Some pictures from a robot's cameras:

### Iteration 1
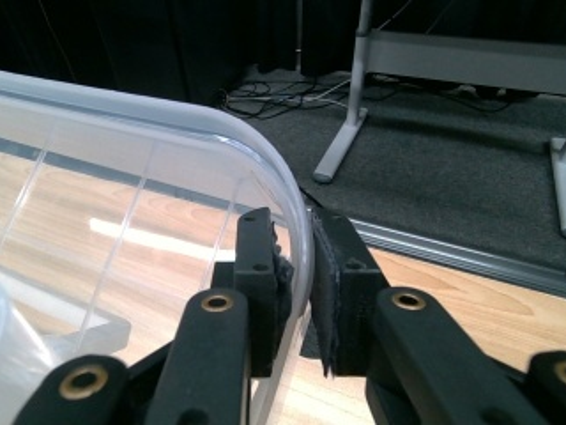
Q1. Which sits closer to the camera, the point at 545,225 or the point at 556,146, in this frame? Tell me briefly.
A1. That's the point at 545,225.

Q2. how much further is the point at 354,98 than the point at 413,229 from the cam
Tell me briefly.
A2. Around 0.26 m deeper.

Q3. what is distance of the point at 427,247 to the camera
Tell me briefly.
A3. Approximately 1.20 m.


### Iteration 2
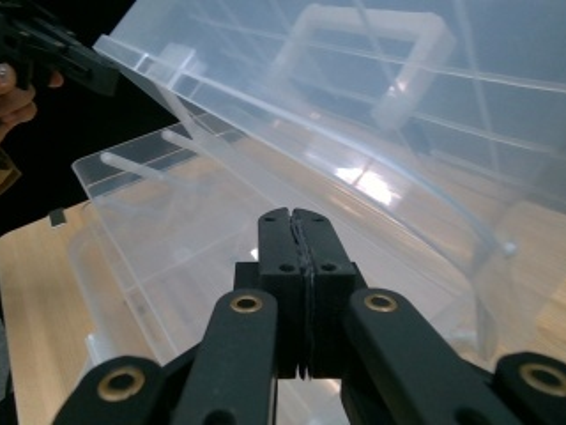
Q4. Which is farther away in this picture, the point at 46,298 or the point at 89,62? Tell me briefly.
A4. The point at 46,298 is further away.

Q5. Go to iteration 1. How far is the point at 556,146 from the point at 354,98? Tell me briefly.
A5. It comes to 0.75 m.

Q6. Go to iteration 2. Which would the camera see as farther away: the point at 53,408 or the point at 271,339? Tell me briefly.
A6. The more distant is the point at 53,408.

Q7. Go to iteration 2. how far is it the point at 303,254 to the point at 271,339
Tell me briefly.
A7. They're about 0.03 m apart.

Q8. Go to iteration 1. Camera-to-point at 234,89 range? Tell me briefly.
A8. Its depth is about 1.90 m.

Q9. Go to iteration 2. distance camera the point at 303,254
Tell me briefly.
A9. Estimated at 0.09 m.

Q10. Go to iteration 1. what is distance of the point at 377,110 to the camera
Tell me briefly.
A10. The camera is 1.74 m from the point at 377,110.

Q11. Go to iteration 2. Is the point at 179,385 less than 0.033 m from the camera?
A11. no

